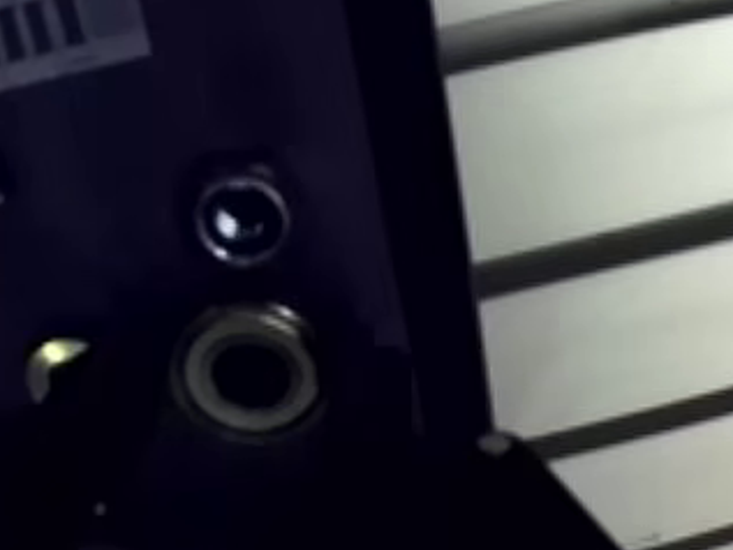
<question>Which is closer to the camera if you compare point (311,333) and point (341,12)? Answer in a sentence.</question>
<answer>The nearer one is point (341,12).</answer>
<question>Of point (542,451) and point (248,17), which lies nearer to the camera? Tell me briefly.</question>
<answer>Point (248,17), it seems.</answer>
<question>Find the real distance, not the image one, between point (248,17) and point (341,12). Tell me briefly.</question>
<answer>Somewhere around 1.6 centimeters.</answer>
